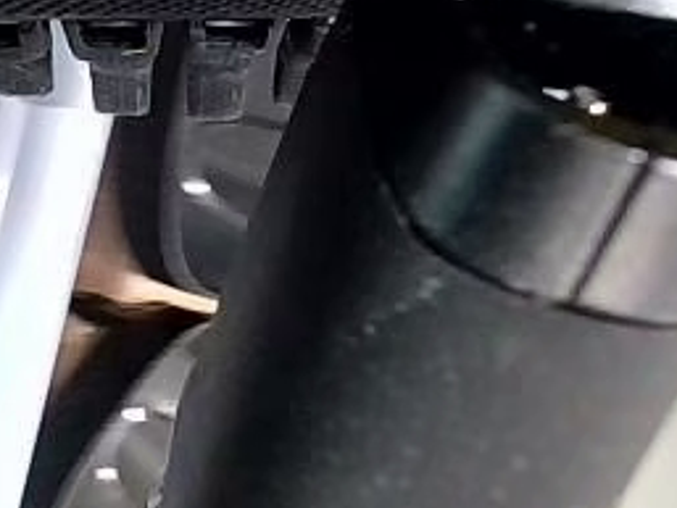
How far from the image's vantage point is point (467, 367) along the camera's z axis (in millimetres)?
72

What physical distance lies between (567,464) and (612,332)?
0.014 meters

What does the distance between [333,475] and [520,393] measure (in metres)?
0.019

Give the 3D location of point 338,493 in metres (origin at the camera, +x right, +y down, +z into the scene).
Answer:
(0.000, 0.022, 0.080)

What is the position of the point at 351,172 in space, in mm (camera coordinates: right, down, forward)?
(1, -7, 70)

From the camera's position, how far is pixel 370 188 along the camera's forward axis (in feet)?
0.226

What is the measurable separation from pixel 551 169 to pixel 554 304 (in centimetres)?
1.2

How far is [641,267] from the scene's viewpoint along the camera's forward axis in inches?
2.67

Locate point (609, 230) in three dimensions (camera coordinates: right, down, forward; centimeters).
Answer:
(2.0, -0.2, 6.6)

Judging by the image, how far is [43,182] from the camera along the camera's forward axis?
252 millimetres

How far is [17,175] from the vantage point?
0.847ft

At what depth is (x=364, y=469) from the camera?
7.8cm

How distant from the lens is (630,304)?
0.228 feet

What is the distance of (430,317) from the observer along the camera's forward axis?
71 mm

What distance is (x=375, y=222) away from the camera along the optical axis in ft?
0.227
